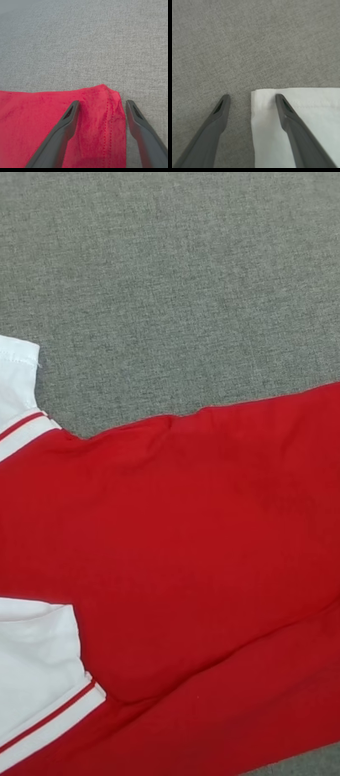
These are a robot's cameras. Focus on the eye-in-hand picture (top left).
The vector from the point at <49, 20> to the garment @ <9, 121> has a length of 17 cm.
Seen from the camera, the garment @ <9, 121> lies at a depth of 14 cm.
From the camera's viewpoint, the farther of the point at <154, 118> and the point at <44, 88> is the point at <44, 88>.
